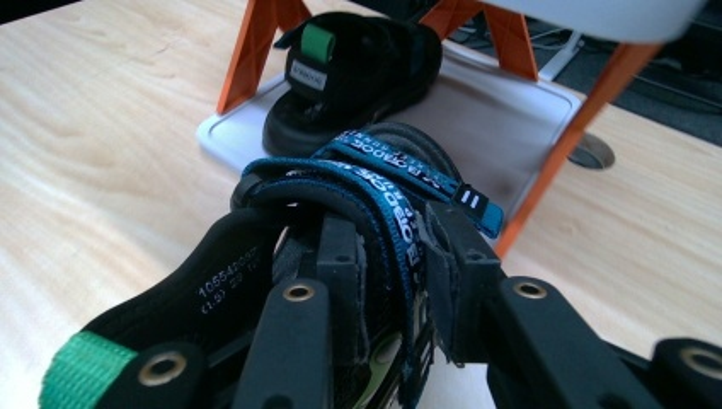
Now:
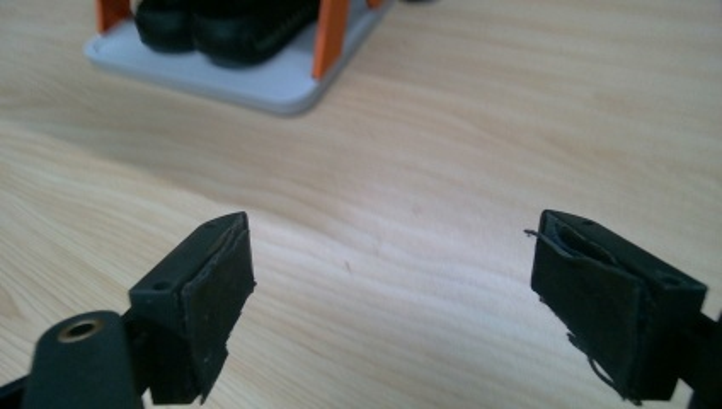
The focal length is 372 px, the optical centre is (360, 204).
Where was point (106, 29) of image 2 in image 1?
[225, 111]
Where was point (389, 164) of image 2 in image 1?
out of view
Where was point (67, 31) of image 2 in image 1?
[175, 89]
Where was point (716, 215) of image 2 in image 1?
out of view
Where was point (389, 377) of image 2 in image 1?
out of view
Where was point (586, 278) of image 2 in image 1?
on the gripper
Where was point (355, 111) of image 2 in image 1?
hidden
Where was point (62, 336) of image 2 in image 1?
on the gripper
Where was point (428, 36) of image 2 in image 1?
[602, 224]
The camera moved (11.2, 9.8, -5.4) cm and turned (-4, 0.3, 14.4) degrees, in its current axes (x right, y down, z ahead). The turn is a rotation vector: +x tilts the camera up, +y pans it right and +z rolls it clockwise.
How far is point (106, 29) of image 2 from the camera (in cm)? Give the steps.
In image 1: (225, 111)
Lens distortion: small
Corrected for the turn = (225, 111) rotated by (4, -0.3, -14.4) degrees = (198, 121)
Shift in x = 198 - 106 = 92 px
Pixels from centre = 198 - 360 = -162 px
Depth = (focal length · move right - pixels from centre · move ahead) / shift = (372 · 11.2 - (-162) · (-5.4)) / 92 = (4166.4 - 874.8) / 92 = 3291.6 / 92 = 35.8 cm
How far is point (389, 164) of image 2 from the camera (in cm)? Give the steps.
In image 1: out of view, so can't triangulate
Estimated depth ≈ 24.3 cm
